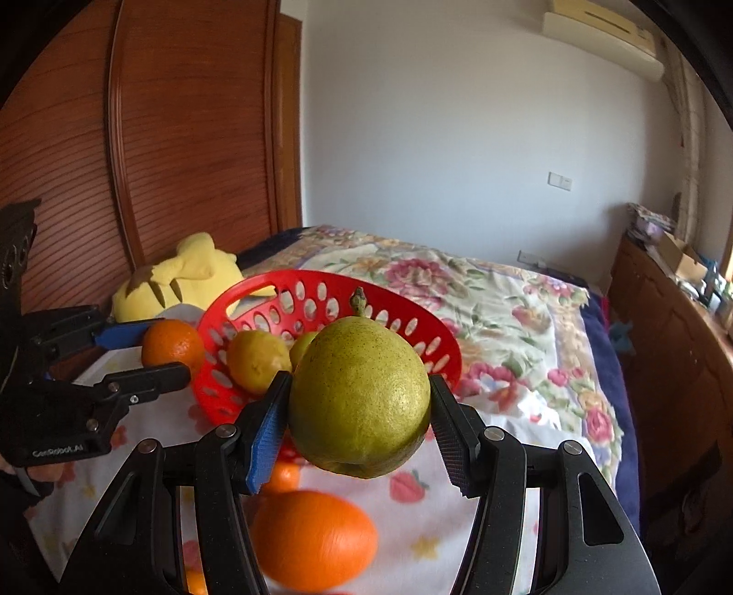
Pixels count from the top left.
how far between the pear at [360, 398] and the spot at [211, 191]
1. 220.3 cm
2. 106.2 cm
2
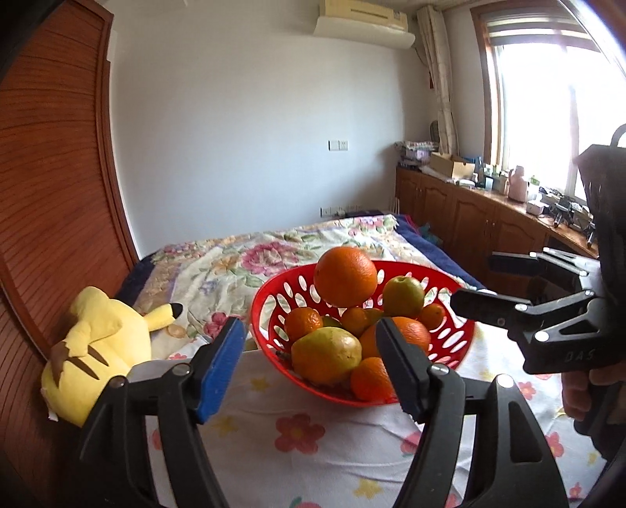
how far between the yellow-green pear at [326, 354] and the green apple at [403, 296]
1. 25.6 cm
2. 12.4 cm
2
